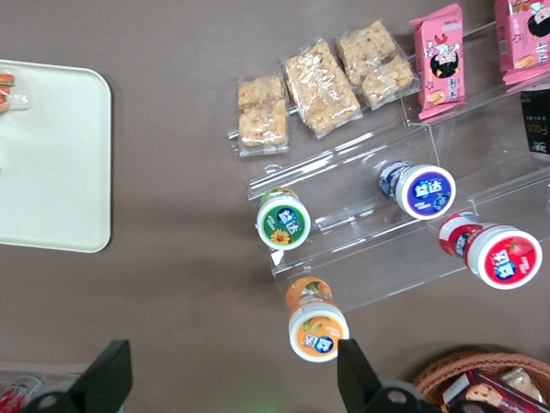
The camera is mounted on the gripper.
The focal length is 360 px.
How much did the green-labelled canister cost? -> Can't tell from the photo.
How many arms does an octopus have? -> Eight.
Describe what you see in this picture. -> Small canisters and packaged snacks sit on and around a clear plastic rack on a brownish surface, with a pale tray to the left and a woven basket at the lower right.
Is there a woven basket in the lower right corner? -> Yes, there is.
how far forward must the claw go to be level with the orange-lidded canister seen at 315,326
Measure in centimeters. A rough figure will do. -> 16 cm
